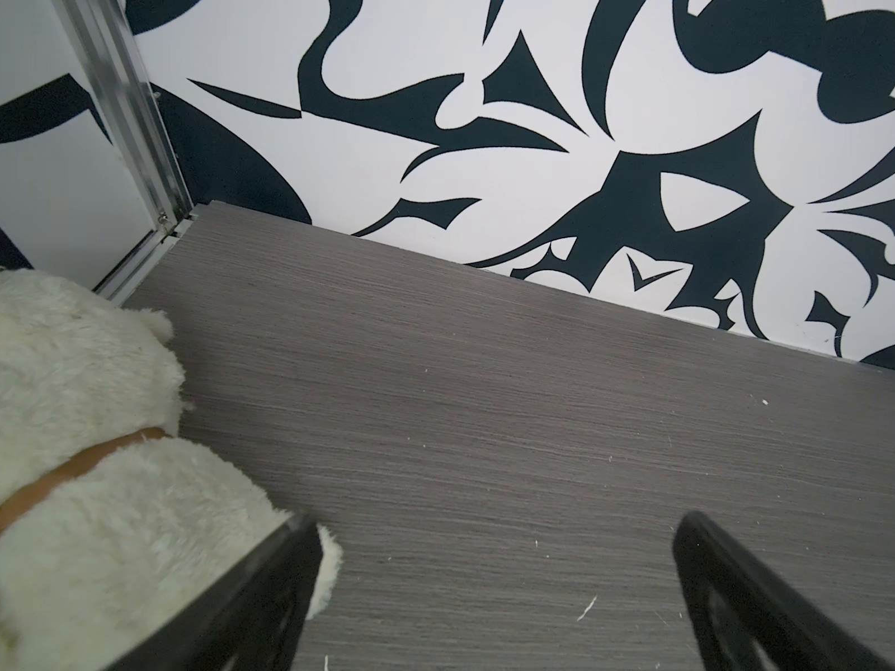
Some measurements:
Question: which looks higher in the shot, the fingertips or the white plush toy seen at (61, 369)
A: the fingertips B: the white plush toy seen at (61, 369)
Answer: B

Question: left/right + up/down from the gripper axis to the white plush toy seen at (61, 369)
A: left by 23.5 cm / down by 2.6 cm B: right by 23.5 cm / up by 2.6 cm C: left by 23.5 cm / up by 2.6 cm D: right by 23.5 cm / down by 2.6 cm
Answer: A

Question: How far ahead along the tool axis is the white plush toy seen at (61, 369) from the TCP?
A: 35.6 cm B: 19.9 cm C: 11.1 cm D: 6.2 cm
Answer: C

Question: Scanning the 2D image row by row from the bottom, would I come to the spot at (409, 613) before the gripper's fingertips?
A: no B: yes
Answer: B

